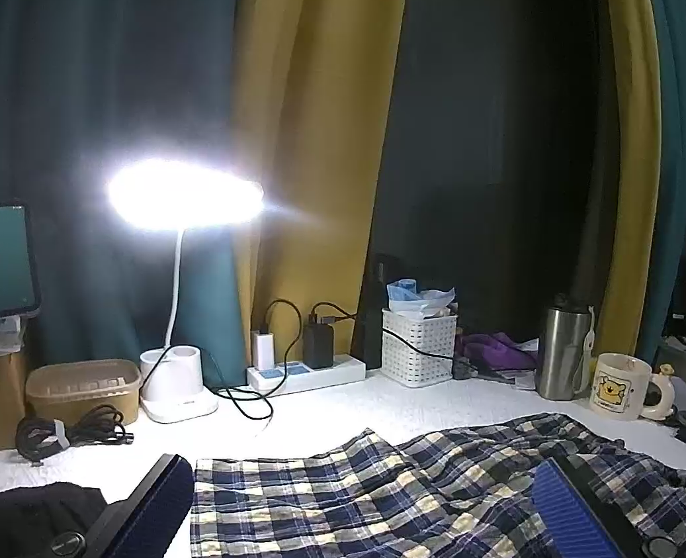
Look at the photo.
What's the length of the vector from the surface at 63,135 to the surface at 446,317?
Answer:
approximately 62.9 cm
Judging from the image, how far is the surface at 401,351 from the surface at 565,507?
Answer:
approximately 57.5 cm
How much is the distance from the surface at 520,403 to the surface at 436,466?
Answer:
approximately 24.8 cm
